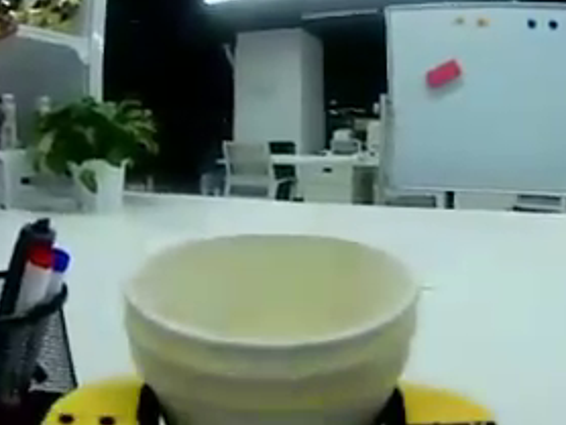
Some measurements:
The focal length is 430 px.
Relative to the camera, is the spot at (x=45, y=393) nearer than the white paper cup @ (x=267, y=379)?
No.

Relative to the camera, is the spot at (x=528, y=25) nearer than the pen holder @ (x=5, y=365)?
No.

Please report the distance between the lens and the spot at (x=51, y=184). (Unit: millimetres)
1105 millimetres.

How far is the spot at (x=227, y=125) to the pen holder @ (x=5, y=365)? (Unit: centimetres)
624.7 centimetres.

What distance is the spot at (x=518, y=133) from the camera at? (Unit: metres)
1.132 metres.

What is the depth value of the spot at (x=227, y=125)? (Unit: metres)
6.234 metres.

